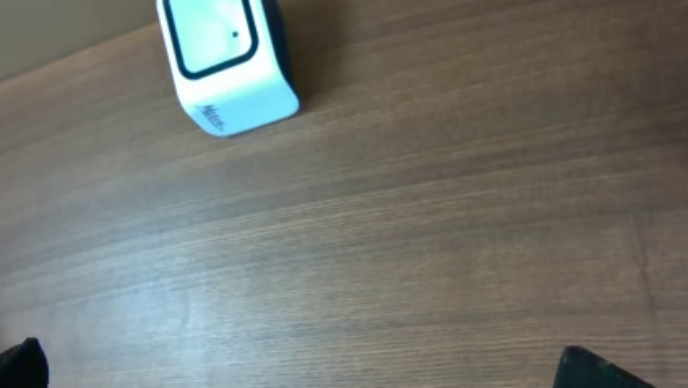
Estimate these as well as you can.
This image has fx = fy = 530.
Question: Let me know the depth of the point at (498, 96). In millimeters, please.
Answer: Approx. 390 mm.

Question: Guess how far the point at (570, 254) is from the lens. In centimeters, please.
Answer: Approx. 34.7 cm.

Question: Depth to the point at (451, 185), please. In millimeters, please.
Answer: Approx. 384 mm.

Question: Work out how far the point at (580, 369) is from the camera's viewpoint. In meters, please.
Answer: Approx. 0.091 m.

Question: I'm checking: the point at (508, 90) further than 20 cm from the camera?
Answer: Yep.

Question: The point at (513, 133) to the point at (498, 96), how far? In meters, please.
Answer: Approx. 0.031 m.

